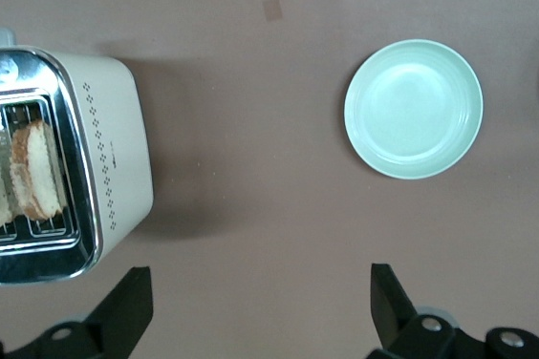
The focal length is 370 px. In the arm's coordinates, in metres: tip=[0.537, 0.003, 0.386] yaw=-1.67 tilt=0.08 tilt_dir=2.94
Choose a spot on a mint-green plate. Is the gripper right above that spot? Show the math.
Mint-green plate: pixel (414, 101)
Going straight down, the gripper lands at: (282, 132)
Gap right in the picture ≈ 0.195 m
Gap up in the picture ≈ 0.042 m
Picture right, in the arm's axes = (cos(yaw), sin(yaw)) = (cos(-1.67), sin(-1.67)) = (-0.099, -0.995)
Picture up, in the arm's axes = (-sin(yaw), cos(yaw)) = (0.995, -0.099)
Move = gap right × picture right + gap up × picture up = 0.195 × (-0.099, -0.995) + 0.042 × (0.995, -0.099) = (0.022, -0.198) m
Target = tip + move = (0.537, 0.003) + (0.022, -0.198) = (0.559, -0.195) m
Distance to move = √(0.022² + (-0.198)²) = 0.199 m
Lined up (within 0.02 m)? 0.199 ≥ 0.02, so no
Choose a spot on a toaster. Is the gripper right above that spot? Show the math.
Toaster: pixel (83, 95)
Going straight down, the gripper lands at: (282, 132)
Gap right in the picture ≈ -0.205 m
Gap up in the picture ≈ 0.067 m
Picture right, in the arm's axes = (cos(yaw), sin(yaw)) = (cos(-1.67), sin(-1.67)) = (-0.099, -0.995)
Picture up, in the arm's axes = (-sin(yaw), cos(yaw)) = (0.995, -0.099)
Move = gap right × picture right + gap up × picture up = -0.205 × (-0.099, -0.995) + 0.067 × (0.995, -0.099) = (0.087, 0.197) m
Target = tip + move = (0.537, 0.003) + (0.087, 0.197) = (0.624, 0.200) m
Distance to move = √(0.087² + 0.197²) = 0.215 m
Lined up (within 0.02 m)? 0.215 ≥ 0.02, so no
